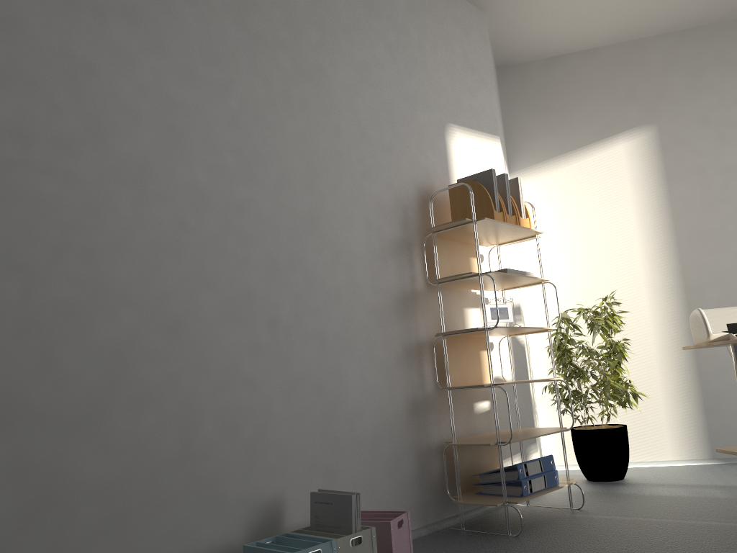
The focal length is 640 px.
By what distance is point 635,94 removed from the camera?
181 inches

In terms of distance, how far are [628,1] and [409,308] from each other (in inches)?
106

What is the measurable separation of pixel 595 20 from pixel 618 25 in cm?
21

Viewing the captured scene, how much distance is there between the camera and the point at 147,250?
2.11 metres

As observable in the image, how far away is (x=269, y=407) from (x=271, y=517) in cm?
39

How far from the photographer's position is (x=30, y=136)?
1.90m

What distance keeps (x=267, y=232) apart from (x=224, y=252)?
8.9 inches

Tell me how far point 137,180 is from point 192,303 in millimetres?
451

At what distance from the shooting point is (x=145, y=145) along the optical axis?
2.17m

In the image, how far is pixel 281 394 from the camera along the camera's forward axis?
241 cm

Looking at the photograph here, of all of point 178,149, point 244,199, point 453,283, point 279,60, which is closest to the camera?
point 178,149

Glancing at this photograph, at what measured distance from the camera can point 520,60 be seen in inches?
189

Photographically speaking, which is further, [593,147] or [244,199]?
[593,147]

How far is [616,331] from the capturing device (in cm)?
382

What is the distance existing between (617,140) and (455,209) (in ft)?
6.64

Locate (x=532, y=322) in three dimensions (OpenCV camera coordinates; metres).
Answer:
(1.17, 0.33, 4.57)

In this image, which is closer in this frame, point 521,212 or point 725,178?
point 521,212

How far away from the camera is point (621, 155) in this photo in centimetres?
455

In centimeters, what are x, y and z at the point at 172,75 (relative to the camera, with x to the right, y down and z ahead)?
(-71, -72, 230)

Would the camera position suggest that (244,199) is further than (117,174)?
Yes

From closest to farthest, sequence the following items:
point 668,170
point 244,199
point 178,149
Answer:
point 178,149
point 244,199
point 668,170

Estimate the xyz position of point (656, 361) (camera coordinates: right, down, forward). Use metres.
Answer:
(1.94, 0.57, 4.30)

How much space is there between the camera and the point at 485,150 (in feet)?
12.6
